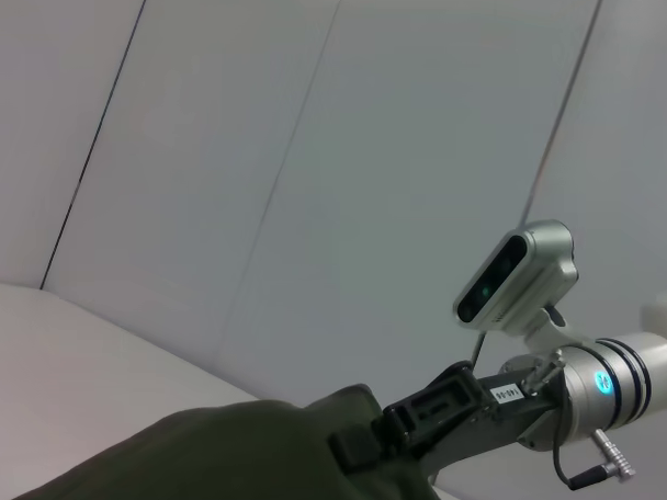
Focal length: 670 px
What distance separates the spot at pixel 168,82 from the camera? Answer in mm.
I'd estimate 1182 millimetres.
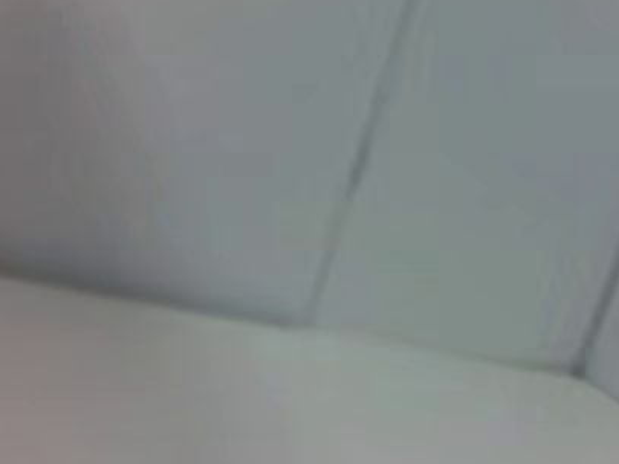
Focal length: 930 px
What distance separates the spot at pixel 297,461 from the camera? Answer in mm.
I'd estimate 652 millimetres.
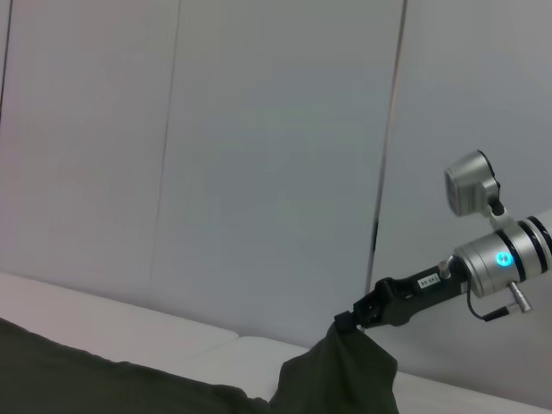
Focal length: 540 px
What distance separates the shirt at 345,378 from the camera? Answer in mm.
I'd estimate 551 millimetres.
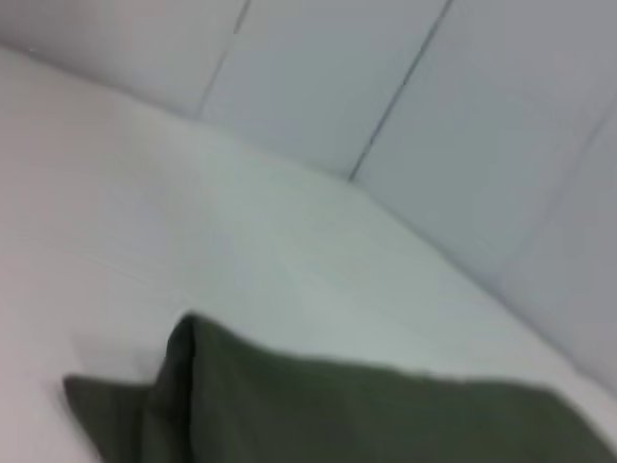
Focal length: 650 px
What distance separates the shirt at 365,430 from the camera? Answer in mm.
I'd estimate 393 millimetres.
